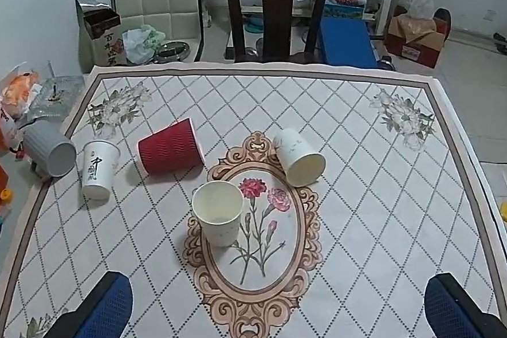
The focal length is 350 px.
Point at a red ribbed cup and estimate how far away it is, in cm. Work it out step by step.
Pixel: (172, 148)
Edges: (161, 129), (177, 172)
Apparent size = √((177 − 161)² + (172 − 129)²) = 46 px
True size ≈ 8.1 cm
Distance from the camera = focal length × true size / apparent size = 350 × 8.1 / 46 = 61.6 cm
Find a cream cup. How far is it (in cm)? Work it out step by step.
Pixel: (216, 213)
Edges: (192, 210), (240, 218)
Apparent size = √((240 − 192)² + (218 − 210)²) = 49 px
True size ≈ 6.9 cm
Distance from the camera = focal length × true size / apparent size = 350 × 6.9 / 49 = 49.3 cm
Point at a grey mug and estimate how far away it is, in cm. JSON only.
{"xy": [50, 148], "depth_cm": 55.6}
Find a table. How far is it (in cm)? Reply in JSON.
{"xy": [372, 244], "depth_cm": 55.6}
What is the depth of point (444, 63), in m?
2.257
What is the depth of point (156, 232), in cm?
55.0
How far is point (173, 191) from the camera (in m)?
0.603
